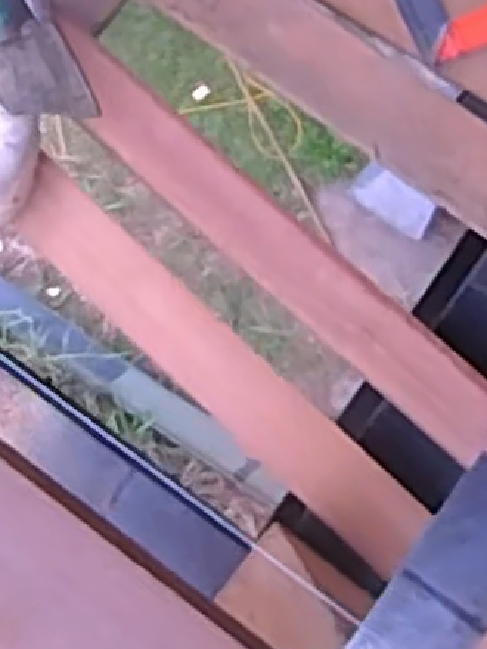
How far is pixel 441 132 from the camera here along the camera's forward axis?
39.73 inches

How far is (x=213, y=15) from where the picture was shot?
3.290 feet

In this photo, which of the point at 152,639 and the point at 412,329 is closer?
the point at 152,639

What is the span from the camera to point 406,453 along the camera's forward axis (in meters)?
1.00

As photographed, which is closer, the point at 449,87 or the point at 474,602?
the point at 474,602

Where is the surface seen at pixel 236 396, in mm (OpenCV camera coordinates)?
(-6, 63, 972)

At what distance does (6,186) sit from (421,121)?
1.290ft

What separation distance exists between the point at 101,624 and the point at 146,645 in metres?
0.02

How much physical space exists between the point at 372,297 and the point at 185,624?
2.110ft

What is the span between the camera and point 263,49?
100.6 cm

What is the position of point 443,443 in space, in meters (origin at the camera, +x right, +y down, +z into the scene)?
(0.179, 0.105, 0.988)

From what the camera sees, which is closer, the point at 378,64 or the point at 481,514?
the point at 481,514

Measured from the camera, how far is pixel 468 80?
3.520ft

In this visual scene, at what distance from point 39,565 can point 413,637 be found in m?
0.13

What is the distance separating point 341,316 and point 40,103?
0.46 meters

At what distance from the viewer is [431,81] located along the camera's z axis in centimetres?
101.8

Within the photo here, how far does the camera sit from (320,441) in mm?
977

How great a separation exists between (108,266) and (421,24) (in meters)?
0.39

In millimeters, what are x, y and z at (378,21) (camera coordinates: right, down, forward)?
(132, -294, 1023)

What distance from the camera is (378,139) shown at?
1.01 metres

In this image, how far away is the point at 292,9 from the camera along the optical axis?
1.01 metres
